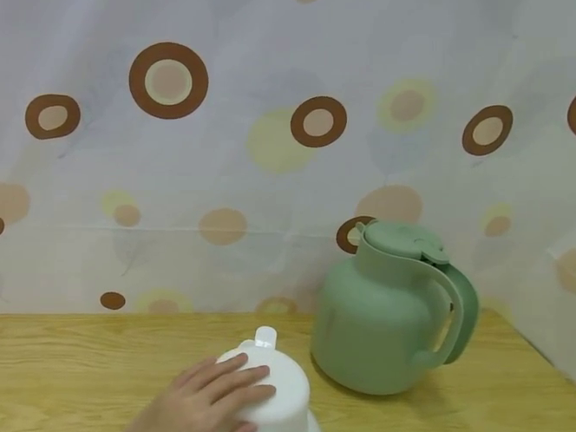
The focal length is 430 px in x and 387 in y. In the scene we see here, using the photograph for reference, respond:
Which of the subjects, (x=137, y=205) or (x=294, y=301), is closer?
(x=137, y=205)

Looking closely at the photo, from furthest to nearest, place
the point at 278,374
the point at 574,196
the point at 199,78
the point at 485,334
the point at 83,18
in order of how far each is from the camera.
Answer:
the point at 485,334, the point at 574,196, the point at 199,78, the point at 83,18, the point at 278,374

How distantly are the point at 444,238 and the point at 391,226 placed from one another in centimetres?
22.1

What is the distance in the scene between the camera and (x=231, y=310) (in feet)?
2.46

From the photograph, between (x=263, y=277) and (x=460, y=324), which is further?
(x=263, y=277)

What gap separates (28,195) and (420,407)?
2.109 feet

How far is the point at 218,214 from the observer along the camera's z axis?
653 mm

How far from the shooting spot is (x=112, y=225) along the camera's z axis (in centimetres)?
62.5

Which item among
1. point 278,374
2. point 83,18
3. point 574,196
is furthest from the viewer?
point 574,196

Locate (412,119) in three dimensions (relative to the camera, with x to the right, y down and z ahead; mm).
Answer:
(161, -143, 636)

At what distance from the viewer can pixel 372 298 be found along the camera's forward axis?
570 millimetres

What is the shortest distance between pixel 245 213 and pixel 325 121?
7.21 inches

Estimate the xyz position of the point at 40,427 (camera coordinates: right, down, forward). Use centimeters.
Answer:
(-31.4, 30.2, 48.5)

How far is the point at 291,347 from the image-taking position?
696 millimetres

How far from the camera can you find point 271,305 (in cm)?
75.9

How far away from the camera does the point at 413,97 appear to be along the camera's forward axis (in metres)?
0.62

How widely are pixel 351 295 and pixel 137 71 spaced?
416 mm

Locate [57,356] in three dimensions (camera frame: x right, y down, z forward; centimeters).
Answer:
(-35.1, 24.0, 59.5)

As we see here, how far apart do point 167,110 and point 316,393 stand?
1.571 feet

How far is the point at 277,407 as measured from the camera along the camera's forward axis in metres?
0.36

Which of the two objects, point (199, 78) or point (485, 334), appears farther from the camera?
point (485, 334)

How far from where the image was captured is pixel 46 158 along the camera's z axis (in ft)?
1.81

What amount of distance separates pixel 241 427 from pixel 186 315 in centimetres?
42.5
